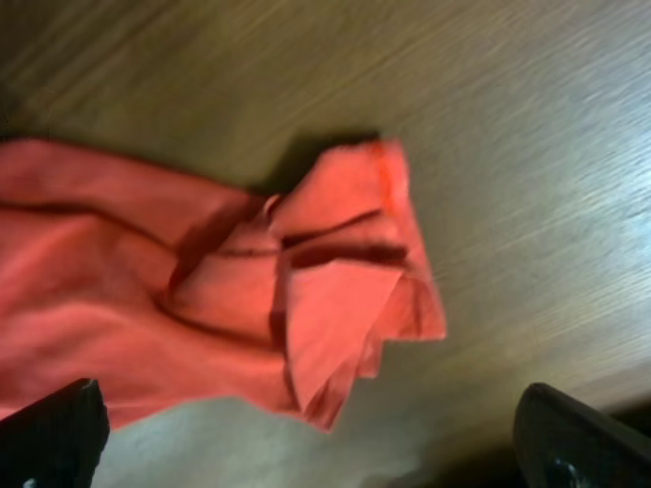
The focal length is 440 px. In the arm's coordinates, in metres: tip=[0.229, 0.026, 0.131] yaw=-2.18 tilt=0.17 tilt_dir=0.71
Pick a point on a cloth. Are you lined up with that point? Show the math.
Cloth: pixel (80, 265)
Spot straight below the gripper: (355, 214)
Error right in the image ≈ -0.150 m
Error up in the image ≈ -0.036 m
Image right, in the arm's axes = (cos(yaw), sin(yaw)) = (cos(-2.18), sin(-2.18)) = (-0.572, -0.820)
Image up, in the arm's axes = (-sin(yaw), cos(yaw)) = (0.820, -0.572)
Move = error right · image right + error up · image up = -0.150 · (-0.572, -0.820) + (-0.036) · (0.820, -0.572) = (0.056, 0.144) m
Target = tip + move = (0.229, 0.026) + (0.056, 0.144) = (0.285, 0.170) m
Distance to move = √(0.056² + 0.144²) = 0.155 m
Lined up (within 0.02 m)? 0.155 ≥ 0.02, so no
